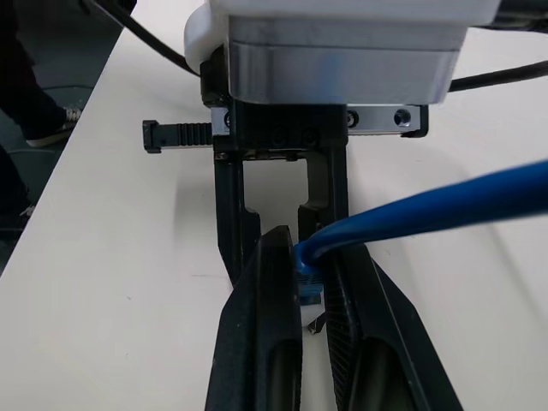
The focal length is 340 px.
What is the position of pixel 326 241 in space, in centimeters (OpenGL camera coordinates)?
(1.1, -0.7, -7.0)

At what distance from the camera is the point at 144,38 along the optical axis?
169 mm

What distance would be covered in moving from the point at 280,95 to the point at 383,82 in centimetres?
2.0

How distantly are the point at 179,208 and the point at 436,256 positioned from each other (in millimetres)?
127

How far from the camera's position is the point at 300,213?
13.8 centimetres

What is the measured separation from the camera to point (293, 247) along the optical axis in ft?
0.266

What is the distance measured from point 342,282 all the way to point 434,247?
11.6cm

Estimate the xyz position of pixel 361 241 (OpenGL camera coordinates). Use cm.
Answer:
(1.6, -0.6, -6.1)

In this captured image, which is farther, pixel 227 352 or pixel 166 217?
pixel 166 217

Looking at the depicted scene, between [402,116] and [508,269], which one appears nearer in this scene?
[402,116]

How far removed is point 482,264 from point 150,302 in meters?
0.155

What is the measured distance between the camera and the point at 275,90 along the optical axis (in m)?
0.067

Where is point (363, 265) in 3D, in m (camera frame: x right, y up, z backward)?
(0.020, -0.012, -0.072)

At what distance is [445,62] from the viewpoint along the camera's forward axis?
0.211ft

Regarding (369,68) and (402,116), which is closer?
(369,68)

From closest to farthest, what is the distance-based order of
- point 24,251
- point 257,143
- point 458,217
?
point 458,217
point 257,143
point 24,251

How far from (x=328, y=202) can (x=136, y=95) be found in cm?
15.4

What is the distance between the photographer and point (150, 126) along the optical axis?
12.8 centimetres

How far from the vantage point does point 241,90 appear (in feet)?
0.230

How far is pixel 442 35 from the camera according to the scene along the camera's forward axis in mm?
61

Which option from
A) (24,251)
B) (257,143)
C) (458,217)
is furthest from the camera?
(24,251)

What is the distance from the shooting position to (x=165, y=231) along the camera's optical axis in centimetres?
16.0

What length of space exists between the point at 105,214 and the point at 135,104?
79mm
